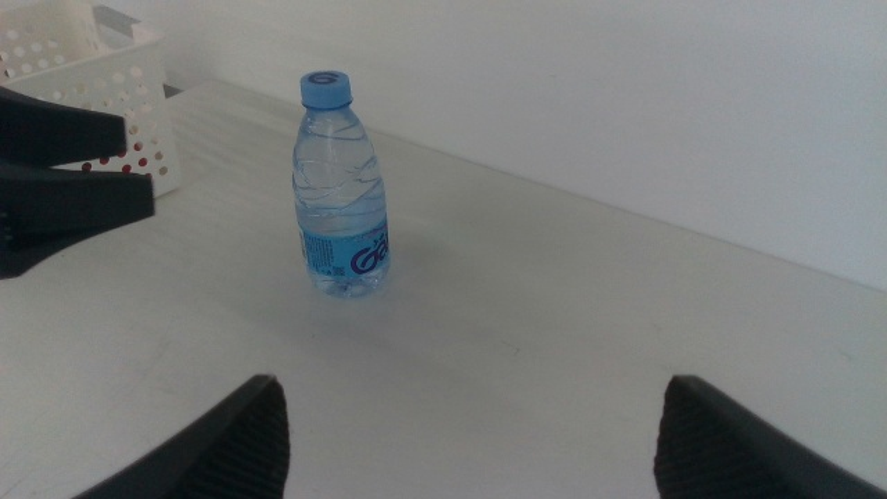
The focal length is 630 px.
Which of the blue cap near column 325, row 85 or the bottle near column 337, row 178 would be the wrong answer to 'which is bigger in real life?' the blue cap
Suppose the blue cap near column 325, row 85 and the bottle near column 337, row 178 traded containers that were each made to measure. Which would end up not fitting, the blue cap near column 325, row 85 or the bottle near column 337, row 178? the bottle
